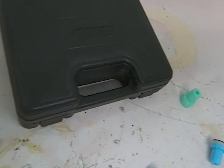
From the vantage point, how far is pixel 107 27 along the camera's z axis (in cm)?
36.2

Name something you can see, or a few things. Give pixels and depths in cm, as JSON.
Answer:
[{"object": "case", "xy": [73, 42], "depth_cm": 33.2}]

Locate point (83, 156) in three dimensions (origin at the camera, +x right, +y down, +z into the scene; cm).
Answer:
(-3.7, 9.3, 33.8)

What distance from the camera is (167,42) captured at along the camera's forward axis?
1.589 feet

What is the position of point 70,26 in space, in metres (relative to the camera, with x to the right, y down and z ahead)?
(-0.058, -0.079, 0.341)

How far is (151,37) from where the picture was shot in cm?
38.3

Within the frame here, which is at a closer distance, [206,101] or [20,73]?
[20,73]

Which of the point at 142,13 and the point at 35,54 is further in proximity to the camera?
the point at 142,13

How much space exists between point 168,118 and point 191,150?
0.06 m

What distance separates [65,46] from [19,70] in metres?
0.07

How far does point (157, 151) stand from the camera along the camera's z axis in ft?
1.22

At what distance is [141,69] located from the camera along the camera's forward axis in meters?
0.35

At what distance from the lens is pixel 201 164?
38.6 centimetres

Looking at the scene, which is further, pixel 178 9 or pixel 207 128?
pixel 178 9

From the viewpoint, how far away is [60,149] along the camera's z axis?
0.33m

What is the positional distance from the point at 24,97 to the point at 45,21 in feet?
0.36

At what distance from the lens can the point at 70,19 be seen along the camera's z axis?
0.35 metres

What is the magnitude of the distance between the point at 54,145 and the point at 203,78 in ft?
1.04
